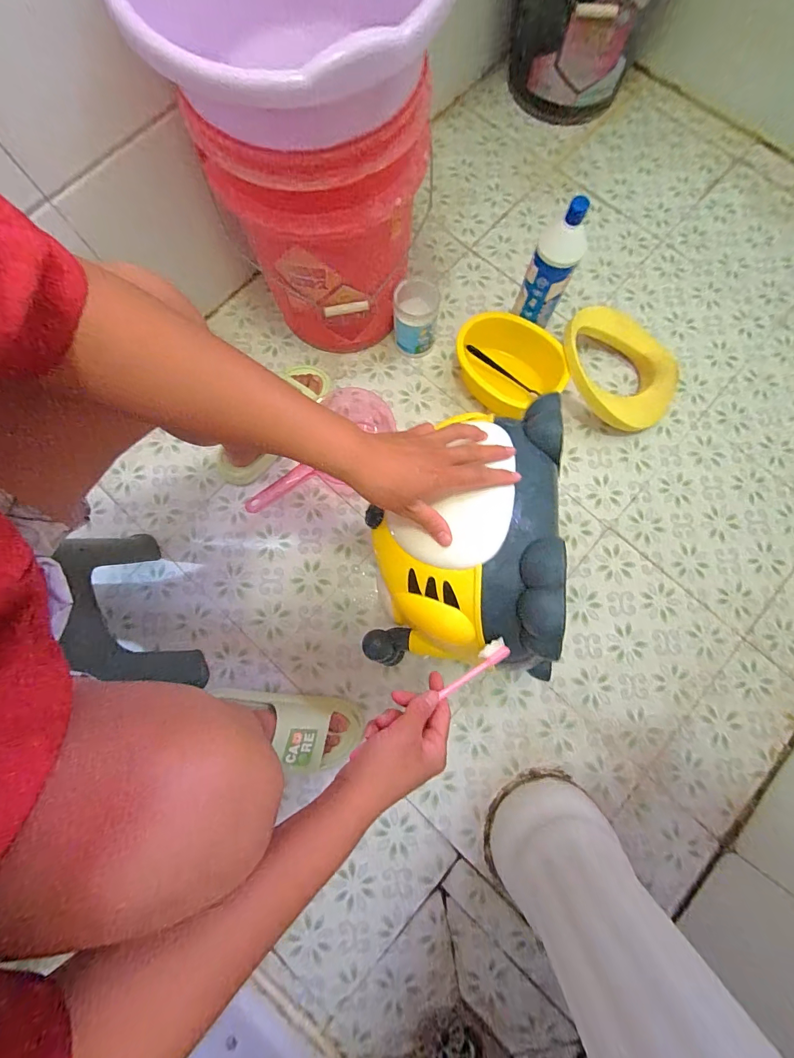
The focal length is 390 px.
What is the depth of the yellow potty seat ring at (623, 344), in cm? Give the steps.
Edge pixels: (567, 323), (664, 415)
Actual size ≈ 25.3 cm
Size in the image = sqrt((664 - 567)^2 + (415 - 323)^2) = 134 px
Depth = focal length * actual size / size in the image = 390 * 25.3 / 134 = 73.6 cm
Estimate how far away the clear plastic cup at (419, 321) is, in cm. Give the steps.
Edge pixels: (416, 277), (413, 356)
Actual size ≈ 15.2 cm
Size in the image = sqrt((416 - 413)^2 + (356 - 277)^2) = 79 px
Depth = focal length * actual size / size in the image = 390 * 15.2 / 79 = 75.0 cm
